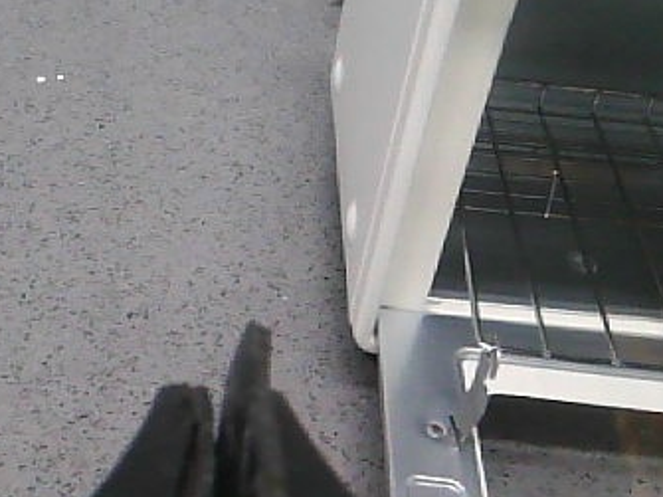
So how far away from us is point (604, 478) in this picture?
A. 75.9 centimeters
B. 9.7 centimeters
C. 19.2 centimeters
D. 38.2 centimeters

D. 38.2 centimeters

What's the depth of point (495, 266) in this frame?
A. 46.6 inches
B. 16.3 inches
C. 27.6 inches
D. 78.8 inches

B. 16.3 inches

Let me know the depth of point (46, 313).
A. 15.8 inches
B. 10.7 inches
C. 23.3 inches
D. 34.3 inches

A. 15.8 inches

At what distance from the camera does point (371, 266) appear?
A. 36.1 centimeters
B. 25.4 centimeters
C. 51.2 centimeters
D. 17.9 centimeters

A. 36.1 centimeters

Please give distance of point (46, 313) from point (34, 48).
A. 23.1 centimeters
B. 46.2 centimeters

A. 23.1 centimeters

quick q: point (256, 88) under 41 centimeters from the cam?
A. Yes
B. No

B. No

